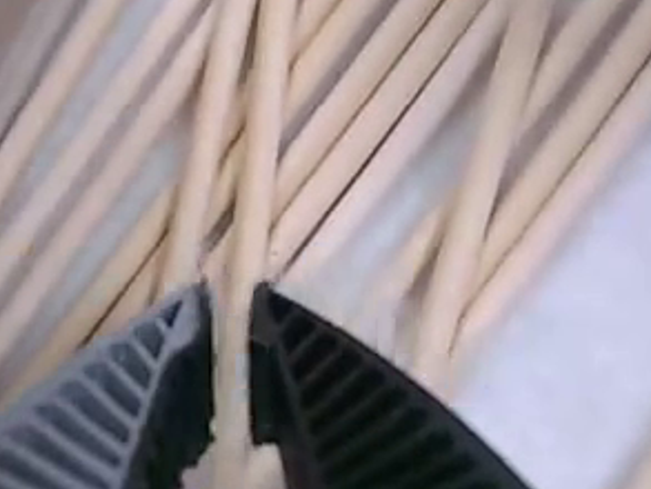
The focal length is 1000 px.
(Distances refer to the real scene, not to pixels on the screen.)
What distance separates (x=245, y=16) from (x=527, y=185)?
0.054 metres

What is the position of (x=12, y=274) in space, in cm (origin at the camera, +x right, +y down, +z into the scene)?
(-5.6, 0.5, 17.8)

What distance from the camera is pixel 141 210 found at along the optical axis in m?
0.173

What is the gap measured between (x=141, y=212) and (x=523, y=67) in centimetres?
6.9

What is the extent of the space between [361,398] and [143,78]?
82mm

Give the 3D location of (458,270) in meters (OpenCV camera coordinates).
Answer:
(0.021, 0.004, 0.164)

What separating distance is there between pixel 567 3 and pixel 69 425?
0.105m

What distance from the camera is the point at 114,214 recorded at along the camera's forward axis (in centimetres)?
17.4

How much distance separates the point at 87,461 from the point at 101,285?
0.262 ft

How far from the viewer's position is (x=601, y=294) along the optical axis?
0.164 metres

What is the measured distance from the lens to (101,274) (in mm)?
175

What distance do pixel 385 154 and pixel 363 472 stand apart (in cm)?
7.6

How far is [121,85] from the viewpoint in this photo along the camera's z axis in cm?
17.0

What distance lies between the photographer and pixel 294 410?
109mm

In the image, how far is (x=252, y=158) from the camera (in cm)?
16.7

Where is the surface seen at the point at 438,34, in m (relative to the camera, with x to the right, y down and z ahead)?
(0.019, -0.034, 0.163)

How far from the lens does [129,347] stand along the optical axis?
0.375 feet

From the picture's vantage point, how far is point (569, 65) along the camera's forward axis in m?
0.160
